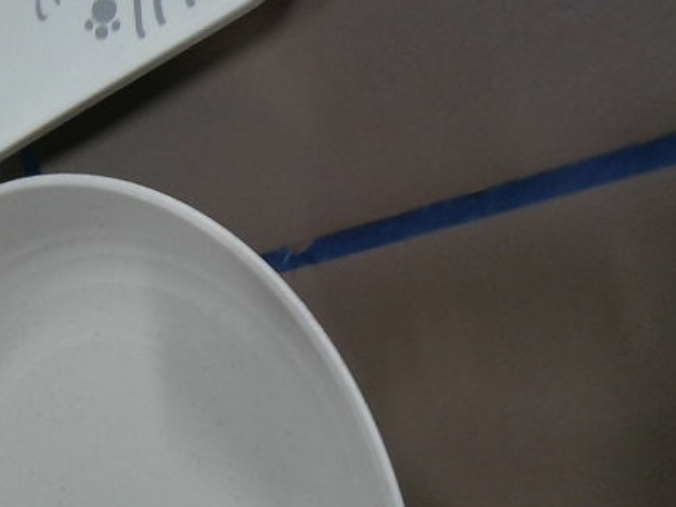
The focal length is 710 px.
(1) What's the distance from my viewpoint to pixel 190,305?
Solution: I'd estimate 19.2 cm.
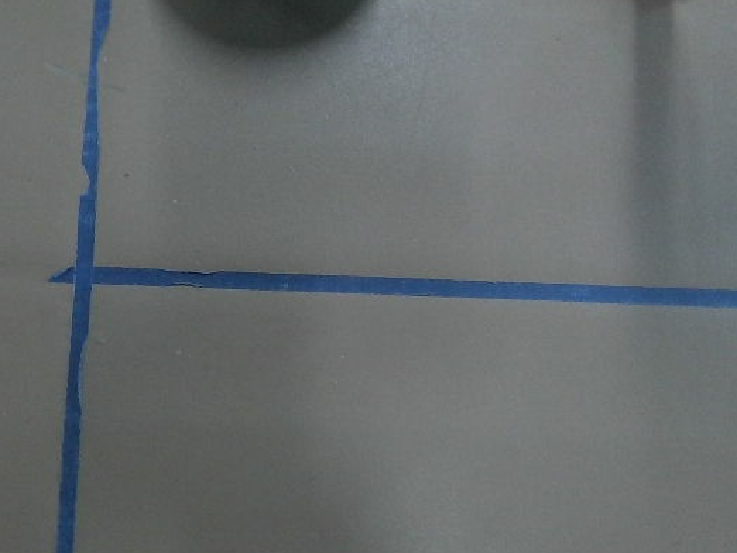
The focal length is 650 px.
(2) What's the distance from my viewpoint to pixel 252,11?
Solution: I'd estimate 37.5 cm.
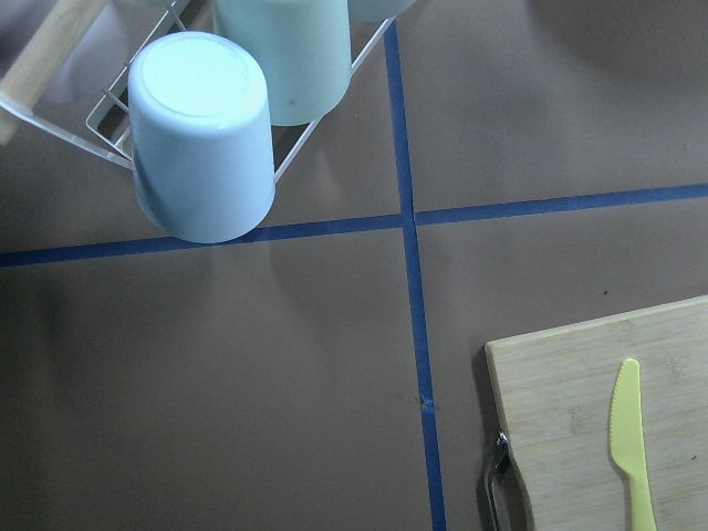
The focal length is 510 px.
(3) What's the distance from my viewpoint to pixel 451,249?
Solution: I'd estimate 36.7 cm.
